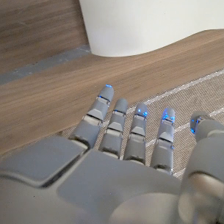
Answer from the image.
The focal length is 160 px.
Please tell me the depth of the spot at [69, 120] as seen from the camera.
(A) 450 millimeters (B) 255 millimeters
(A) 450 millimeters
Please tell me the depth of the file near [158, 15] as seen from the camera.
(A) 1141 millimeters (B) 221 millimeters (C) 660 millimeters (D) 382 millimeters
(B) 221 millimeters
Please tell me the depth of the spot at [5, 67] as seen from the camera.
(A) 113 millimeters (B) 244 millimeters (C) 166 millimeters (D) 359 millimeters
(B) 244 millimeters
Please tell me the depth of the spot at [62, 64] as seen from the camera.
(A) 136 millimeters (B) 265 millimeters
(B) 265 millimeters
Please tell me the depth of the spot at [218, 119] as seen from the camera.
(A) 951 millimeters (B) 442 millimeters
(B) 442 millimeters
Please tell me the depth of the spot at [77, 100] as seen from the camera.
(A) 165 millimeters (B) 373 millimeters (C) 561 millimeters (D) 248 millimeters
(B) 373 millimeters
